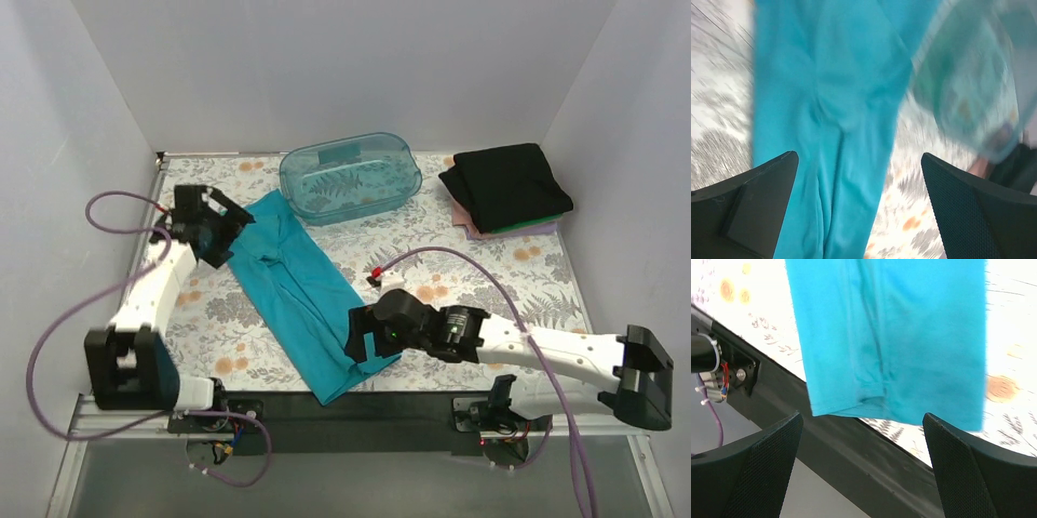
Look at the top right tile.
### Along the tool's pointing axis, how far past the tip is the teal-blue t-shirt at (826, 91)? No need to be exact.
Roughly 13 cm.

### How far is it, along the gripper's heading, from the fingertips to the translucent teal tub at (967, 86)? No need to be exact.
29 cm along the approach axis.

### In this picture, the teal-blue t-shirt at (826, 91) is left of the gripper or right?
My answer: left.

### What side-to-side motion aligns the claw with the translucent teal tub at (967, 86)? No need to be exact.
My estimate is 24 cm to the right.

